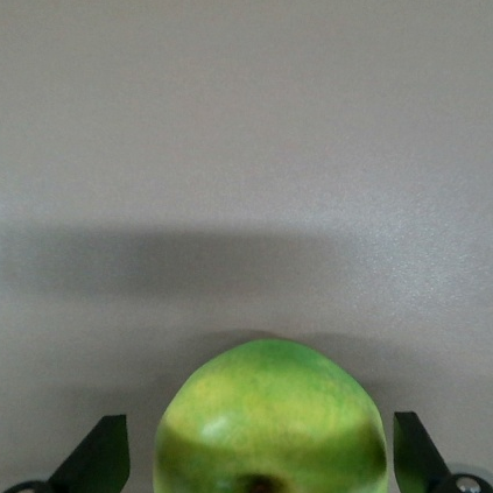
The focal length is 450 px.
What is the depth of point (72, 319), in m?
0.20
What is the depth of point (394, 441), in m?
0.15
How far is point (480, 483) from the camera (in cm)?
10.3
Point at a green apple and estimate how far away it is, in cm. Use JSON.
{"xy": [270, 443], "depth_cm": 13.2}
